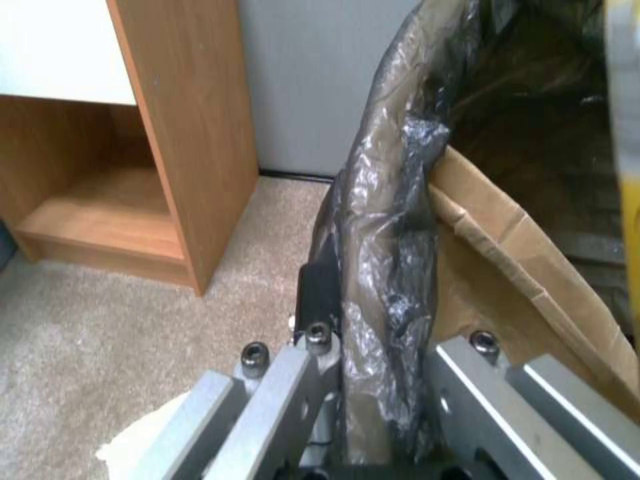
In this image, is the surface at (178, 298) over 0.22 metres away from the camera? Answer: Yes.
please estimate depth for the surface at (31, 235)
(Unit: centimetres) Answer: 54.4
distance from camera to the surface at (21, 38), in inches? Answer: 13.8
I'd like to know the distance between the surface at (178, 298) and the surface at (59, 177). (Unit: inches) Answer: 12.0
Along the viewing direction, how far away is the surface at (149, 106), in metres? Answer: 0.371
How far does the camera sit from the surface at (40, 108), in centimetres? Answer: 55.7
